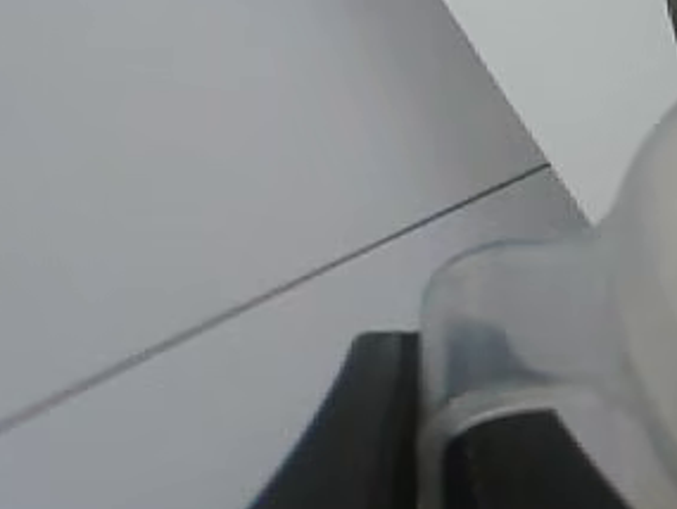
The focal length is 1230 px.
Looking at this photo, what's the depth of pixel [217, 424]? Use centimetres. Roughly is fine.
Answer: Depth: 53 cm.
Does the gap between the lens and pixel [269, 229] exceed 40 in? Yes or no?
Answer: no
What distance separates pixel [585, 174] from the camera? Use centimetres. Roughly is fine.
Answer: Somewhere near 46 cm.
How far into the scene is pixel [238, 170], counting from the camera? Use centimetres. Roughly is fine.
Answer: Around 59 cm.
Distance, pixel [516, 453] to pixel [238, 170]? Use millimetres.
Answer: The distance is about 499 mm.
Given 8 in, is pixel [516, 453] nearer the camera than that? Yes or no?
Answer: yes
